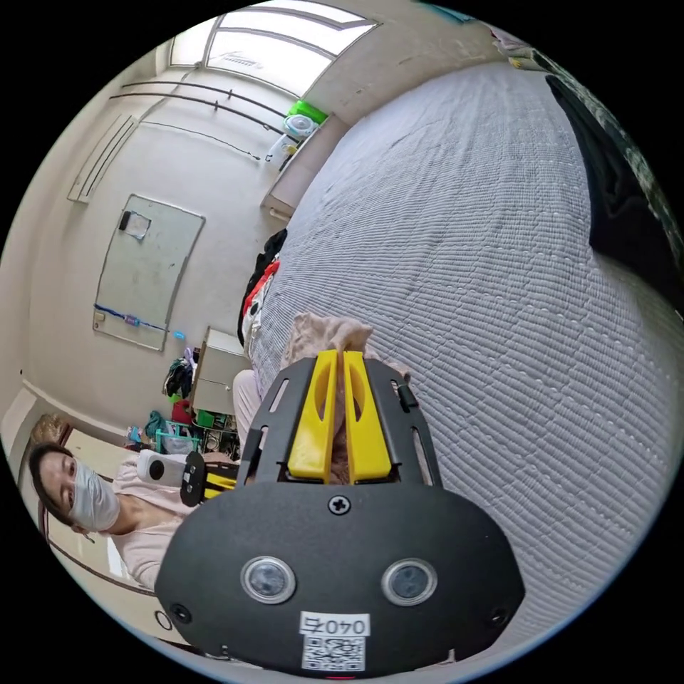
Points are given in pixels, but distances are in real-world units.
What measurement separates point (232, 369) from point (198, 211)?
1.452 m

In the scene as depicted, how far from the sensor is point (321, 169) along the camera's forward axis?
1.208 meters

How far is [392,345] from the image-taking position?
0.938 ft

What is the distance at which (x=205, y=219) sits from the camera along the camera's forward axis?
1.306 m

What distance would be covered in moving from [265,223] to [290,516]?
6.888 ft

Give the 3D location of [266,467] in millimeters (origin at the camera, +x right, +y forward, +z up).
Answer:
(-26, 57, -40)

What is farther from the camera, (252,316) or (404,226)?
(252,316)

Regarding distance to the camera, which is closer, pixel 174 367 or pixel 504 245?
pixel 504 245

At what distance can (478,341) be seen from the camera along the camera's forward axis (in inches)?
7.62

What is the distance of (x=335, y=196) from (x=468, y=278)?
77.6 centimetres

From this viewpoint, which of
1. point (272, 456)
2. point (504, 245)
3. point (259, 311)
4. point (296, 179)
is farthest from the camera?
point (296, 179)

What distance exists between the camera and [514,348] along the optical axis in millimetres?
160

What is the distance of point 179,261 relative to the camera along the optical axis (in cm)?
130.9

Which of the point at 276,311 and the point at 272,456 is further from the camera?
the point at 276,311

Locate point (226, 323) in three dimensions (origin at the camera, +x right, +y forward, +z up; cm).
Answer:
(-112.8, 173.0, 24.7)

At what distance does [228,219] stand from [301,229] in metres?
1.094

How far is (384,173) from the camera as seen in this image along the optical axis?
46.9 cm

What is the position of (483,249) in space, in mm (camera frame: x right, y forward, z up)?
(189, 209, 133)

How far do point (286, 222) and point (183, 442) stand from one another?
253.9 centimetres

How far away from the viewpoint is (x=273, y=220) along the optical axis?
63.50 inches

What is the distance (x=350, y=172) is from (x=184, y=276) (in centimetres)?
160.7

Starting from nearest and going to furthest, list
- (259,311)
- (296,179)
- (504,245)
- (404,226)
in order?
1. (504,245)
2. (404,226)
3. (259,311)
4. (296,179)

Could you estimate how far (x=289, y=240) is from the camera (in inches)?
41.35
